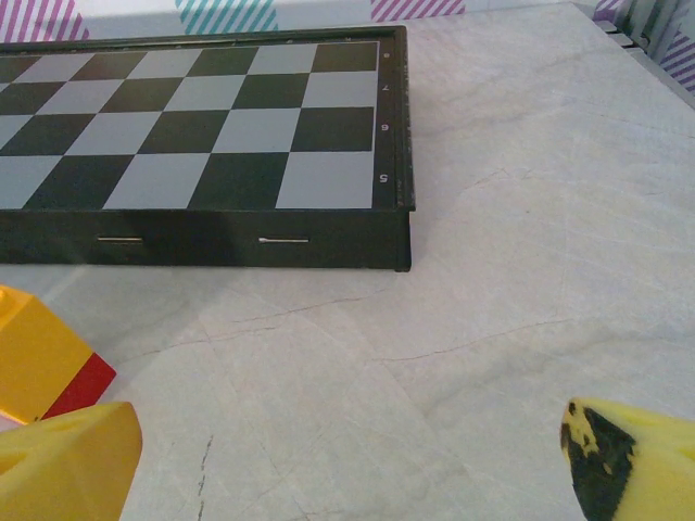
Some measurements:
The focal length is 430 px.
If a tool sits on the right side of the block at column 33, row 364 in the camera's view and pushes it sideways, will the block at column 33, row 364 move away from the gripper?
yes
A hand reaching in from which edge of the photo is more likely to knock the block at column 33, row 364, left or right?
left
Sorting the image centre and the chessboard at column 207, row 142 by x descending, which comes first, the centre or the object?
the centre
